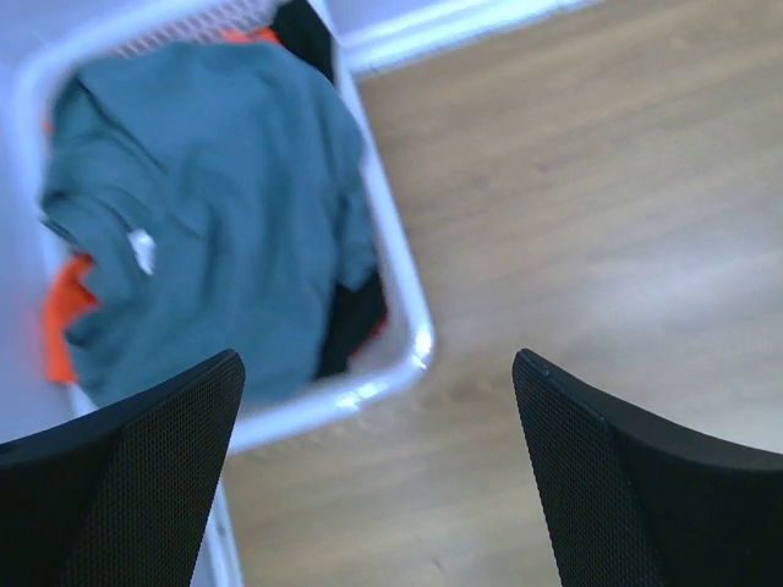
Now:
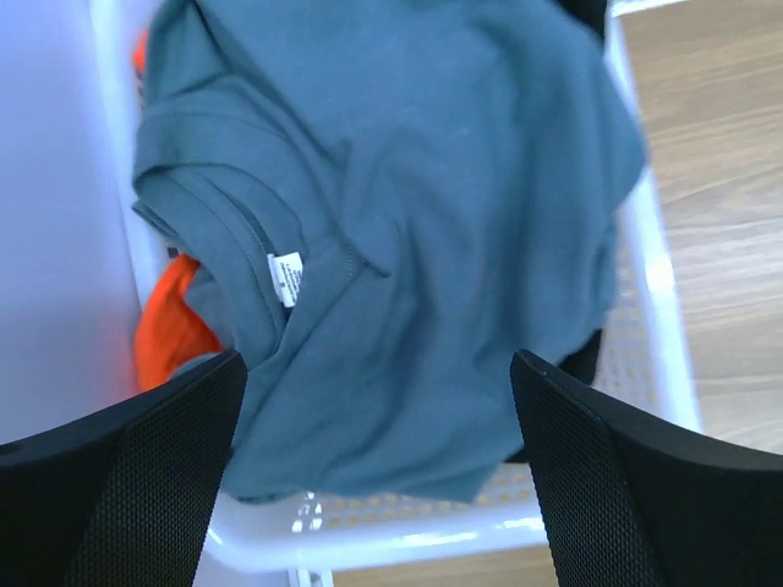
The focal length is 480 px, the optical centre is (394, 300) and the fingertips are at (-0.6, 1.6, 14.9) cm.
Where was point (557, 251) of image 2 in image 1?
[305, 204]
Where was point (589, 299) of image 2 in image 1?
[329, 233]
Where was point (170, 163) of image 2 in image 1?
[67, 189]
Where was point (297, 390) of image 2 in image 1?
[150, 326]
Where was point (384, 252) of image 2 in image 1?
[198, 222]
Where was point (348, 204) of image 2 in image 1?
[175, 196]
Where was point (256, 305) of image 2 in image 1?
[122, 272]
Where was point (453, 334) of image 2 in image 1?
[245, 268]
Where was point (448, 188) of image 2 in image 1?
[236, 175]
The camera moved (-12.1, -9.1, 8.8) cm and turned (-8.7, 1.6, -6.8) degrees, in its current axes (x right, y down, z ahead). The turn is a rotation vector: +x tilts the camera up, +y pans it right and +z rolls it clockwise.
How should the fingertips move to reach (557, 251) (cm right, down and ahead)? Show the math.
In image 1: (305, 204)
Lens distortion: small
Corrected for the turn = (305, 204) rotated by (8.7, -1.6, 6.8) degrees = (304, 113)
Disparity in x = 304 - 557 = -253 px
Pixels from centre = 304 - 394 = -90 px
Depth = (focal length * move right - pixels from centre * move ahead) / disparity = (480 * (-12.1) - (-90) * 8.8) / (-253) = (-5808 - (-792)) / (-253) = -5016 / (-253) = 19.8 cm
Right of the camera = (x - centre x) * depth / focal length = (557 - 394) * 19.8 / 480 = 6.7 cm
Down from the camera = (y - centre y) * depth / focal length = (251 - 300) * 19.8 / 480 = -2.0 cm
From the fingertips = (right, down, depth) - fingertips = (6.7, -2.0, 19.8) - (-0.6, 1.6, 14.9) = (7.3, -3.6, 4.9) cm
Between the fingers? no
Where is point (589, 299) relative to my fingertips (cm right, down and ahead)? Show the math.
In image 1: (329, 233)
Lens distortion: small
Corrected for the turn = (329, 233) rotated by (8.7, -1.6, 6.8) degrees = (326, 148)
Disparity in x = 326 - 589 = -263 px
Pixels from centre = 326 - 394 = -68 px
Depth = (focal length * move right - pixels from centre * move ahead) / disparity = (480 * (-12.1) - (-68) * 8.8) / (-263) = (-5808 - (-598.4)) / (-263) = -5209.6 / (-263) = 19.8 cm
Right of the camera = (x - centre x) * depth / focal length = (589 - 394) * 19.8 / 480 = 8.0 cm
Down from the camera = (y - centre y) * depth / focal length = (299 - 300) * 19.8 / 480 = 0.0 cm
From the fingertips = (right, down, depth) - fingertips = (8.0, 0.0, 19.8) - (-0.6, 1.6, 14.9) = (8.6, -1.6, 4.9) cm
Between the fingers? no
